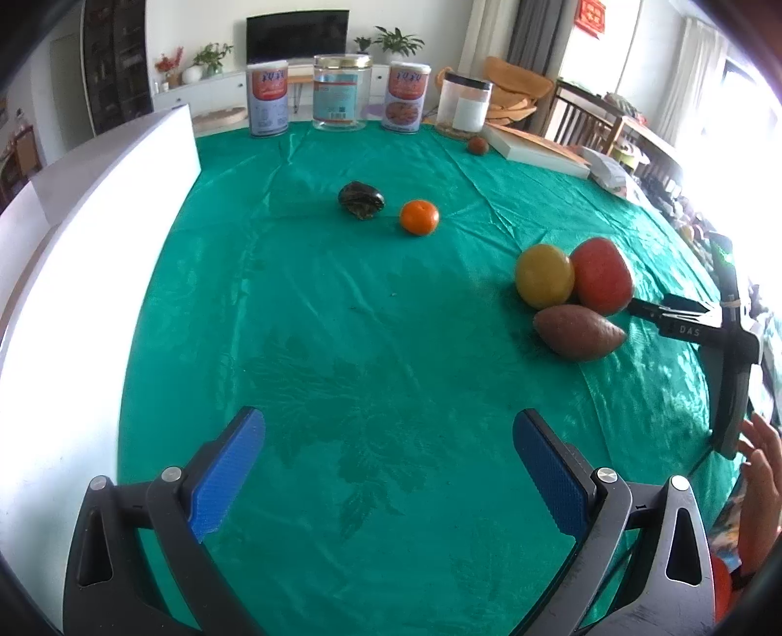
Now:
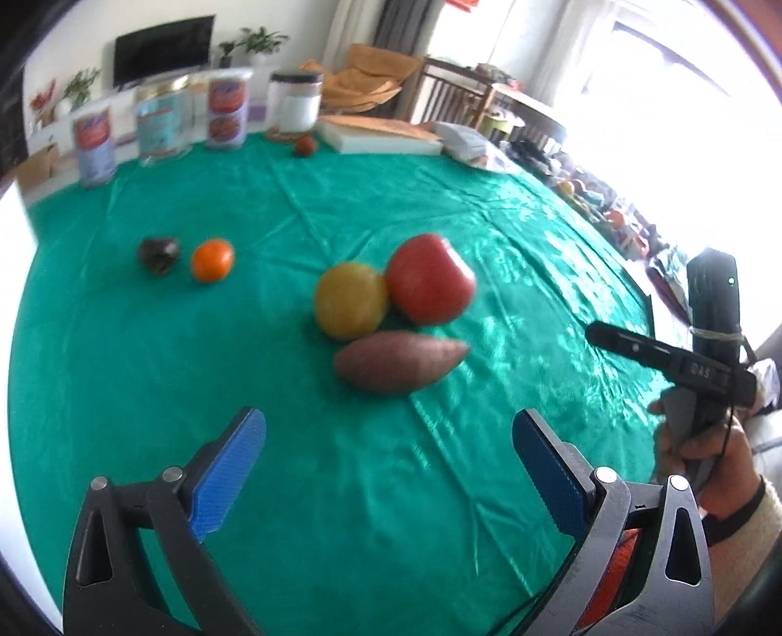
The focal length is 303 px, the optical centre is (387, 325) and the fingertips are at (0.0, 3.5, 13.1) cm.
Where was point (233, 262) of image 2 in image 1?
[437, 224]
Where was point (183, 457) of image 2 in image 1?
[384, 376]
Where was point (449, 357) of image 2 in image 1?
[616, 338]
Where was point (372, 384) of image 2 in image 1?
[562, 343]
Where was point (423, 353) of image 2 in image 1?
[601, 328]
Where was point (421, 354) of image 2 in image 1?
[600, 328]
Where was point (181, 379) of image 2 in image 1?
[389, 308]
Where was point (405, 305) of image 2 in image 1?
[586, 290]
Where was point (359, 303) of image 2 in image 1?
[558, 277]
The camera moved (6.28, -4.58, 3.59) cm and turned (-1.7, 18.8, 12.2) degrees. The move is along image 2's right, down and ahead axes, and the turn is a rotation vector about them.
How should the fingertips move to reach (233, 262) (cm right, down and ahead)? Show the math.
In image 1: (437, 224)
Lens distortion: too large to triangulate
Estimated depth ~ 22.5 cm
Right of the camera ~ -12.8 cm
Down from the camera ~ -5.2 cm
Offset = (right, down, depth) - fingertips = (-12.8, -5.2, 22.5) - (0.0, 3.5, 13.1) = (-12.8, -8.7, 9.4) cm
Between the fingers? no
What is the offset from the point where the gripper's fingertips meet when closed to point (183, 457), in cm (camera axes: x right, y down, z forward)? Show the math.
In image 1: (384, 376)
Lens distortion: too large to triangulate
Estimated depth ~ 13.1 cm
Right of the camera ~ -11.6 cm
Down from the camera ~ 7.5 cm
Offset = (right, down, depth) - fingertips = (-11.6, 7.5, 13.1) - (0.0, 3.5, 13.1) = (-11.6, 4.0, 0.0) cm
Between the fingers? no
